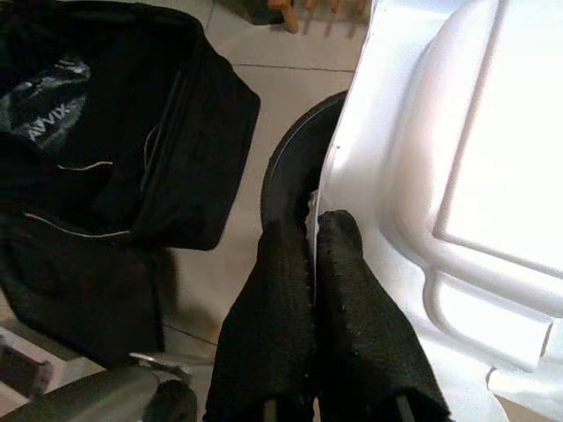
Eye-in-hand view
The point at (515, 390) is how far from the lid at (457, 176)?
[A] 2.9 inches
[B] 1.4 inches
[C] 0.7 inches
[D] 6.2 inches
[A]
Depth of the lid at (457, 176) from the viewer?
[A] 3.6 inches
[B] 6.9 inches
[A]
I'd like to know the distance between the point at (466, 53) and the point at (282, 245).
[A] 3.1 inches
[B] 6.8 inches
[A]
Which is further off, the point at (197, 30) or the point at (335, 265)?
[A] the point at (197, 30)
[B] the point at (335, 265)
[A]
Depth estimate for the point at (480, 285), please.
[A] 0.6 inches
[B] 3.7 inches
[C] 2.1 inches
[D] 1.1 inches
[B]
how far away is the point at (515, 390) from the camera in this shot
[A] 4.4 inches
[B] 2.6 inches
[A]
